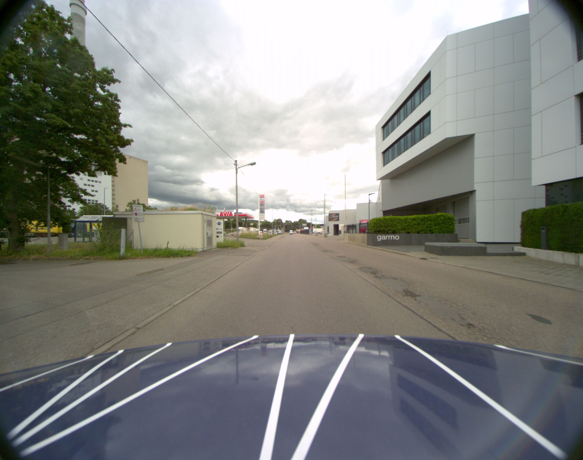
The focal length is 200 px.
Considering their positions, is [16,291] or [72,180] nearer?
[16,291]

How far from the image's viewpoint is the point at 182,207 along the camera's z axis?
14786 millimetres

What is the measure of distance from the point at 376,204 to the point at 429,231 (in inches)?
1754

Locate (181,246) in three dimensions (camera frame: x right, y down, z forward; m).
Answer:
(-8.22, 1.08, 15.16)

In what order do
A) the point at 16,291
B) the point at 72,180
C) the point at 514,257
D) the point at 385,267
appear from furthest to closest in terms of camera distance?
the point at 72,180, the point at 514,257, the point at 385,267, the point at 16,291

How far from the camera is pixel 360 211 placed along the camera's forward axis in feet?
197

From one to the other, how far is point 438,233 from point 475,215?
2.81m

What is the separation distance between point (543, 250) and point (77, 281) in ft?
58.8

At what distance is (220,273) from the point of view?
27.4 ft

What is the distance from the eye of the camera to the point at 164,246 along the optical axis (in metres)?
14.2

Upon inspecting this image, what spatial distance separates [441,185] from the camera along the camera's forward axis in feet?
62.2

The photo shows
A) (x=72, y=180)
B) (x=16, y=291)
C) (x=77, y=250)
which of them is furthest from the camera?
(x=72, y=180)

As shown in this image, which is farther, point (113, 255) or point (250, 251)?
point (250, 251)

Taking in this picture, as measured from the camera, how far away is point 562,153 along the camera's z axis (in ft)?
30.1

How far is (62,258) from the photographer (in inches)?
457

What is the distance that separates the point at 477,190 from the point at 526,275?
37.6ft

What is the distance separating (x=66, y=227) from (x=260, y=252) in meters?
12.7

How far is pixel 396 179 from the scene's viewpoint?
26.8m

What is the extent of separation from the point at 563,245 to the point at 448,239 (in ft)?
27.2

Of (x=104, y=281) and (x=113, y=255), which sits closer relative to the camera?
(x=104, y=281)

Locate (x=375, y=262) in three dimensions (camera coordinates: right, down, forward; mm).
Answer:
(4157, 1498, 10231)

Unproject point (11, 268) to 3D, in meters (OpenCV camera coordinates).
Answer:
(-12.95, 1.65, 9.43)

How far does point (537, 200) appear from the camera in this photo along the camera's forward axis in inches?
555
